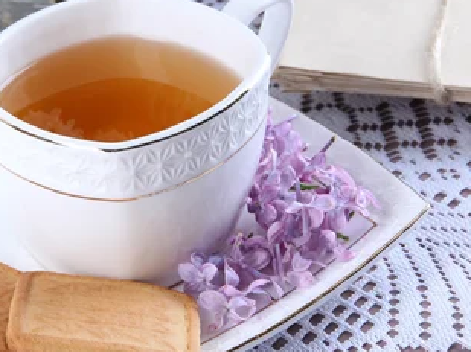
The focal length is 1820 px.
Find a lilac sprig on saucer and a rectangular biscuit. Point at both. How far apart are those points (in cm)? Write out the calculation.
Lilac sprig on saucer: pixel (279, 232), depth ≈ 65.1 cm
Rectangular biscuit: pixel (105, 325), depth ≈ 60.1 cm
Offset in the image plane ≈ 6.6 cm
Depth offset = 65.1 - 60.1 = 5.0 cm
Distance = sqrt(offset in the image plane^2 + depth offset^2) = sqrt(6.6^2 + 5.0^2) = 8.3 cm
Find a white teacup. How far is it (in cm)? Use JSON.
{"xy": [145, 171], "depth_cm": 60.7}
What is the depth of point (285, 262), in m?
0.64
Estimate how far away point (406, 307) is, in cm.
65.4
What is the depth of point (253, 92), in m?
0.62
